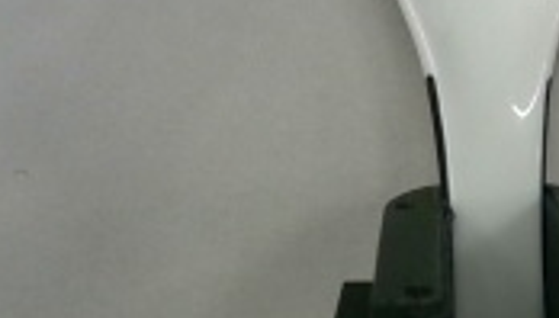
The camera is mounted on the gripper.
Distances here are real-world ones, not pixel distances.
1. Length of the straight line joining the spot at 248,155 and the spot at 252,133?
I get 0.4 centimeters.
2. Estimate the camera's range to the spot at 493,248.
Close to 8.3 centimeters.
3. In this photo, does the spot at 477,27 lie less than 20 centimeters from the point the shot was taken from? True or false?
True
